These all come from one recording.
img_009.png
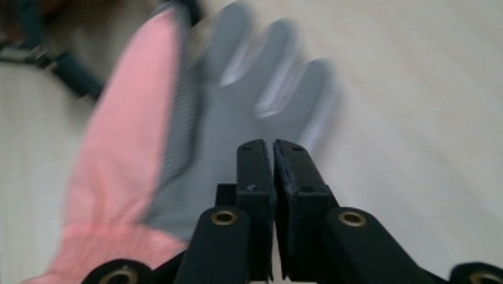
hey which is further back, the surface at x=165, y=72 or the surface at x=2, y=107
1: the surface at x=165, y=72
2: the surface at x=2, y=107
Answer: 2
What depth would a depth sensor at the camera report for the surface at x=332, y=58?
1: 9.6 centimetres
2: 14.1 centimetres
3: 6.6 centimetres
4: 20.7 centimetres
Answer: 4
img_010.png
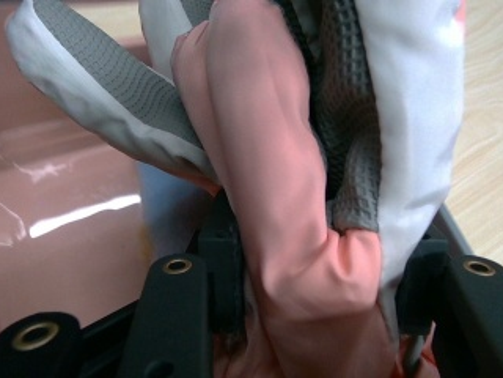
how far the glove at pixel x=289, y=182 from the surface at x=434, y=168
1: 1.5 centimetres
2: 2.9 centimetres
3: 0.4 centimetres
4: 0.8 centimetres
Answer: 2
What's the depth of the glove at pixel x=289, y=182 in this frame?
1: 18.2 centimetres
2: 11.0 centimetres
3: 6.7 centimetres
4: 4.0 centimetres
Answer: 3
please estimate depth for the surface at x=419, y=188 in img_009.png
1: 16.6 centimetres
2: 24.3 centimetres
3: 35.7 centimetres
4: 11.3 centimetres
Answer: 1
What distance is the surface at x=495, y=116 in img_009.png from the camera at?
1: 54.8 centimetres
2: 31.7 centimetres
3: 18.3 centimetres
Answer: 3
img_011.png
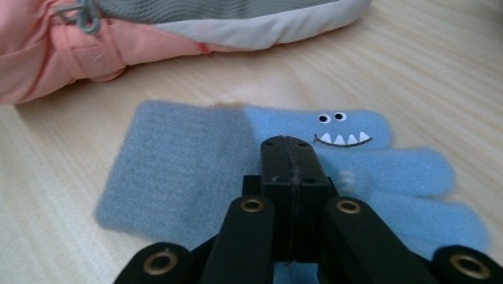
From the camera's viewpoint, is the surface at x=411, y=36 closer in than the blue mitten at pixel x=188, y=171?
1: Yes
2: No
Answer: 2
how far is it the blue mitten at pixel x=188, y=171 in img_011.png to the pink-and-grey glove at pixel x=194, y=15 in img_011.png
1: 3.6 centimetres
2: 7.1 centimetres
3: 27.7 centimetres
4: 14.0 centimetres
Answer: 2
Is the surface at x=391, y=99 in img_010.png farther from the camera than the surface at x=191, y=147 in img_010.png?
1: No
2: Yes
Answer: 1
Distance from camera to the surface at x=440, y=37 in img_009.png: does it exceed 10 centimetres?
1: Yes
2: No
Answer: 1
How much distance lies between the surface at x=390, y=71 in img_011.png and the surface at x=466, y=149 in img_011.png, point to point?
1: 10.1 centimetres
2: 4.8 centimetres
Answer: 2
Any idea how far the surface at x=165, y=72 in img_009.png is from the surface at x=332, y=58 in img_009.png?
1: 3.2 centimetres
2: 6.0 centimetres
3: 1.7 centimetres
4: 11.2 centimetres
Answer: 4
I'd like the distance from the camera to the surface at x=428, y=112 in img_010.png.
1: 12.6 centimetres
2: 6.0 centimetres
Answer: 2
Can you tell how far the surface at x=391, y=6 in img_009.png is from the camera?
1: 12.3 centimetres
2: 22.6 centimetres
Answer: 2
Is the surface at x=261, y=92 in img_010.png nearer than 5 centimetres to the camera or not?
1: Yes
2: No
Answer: 2
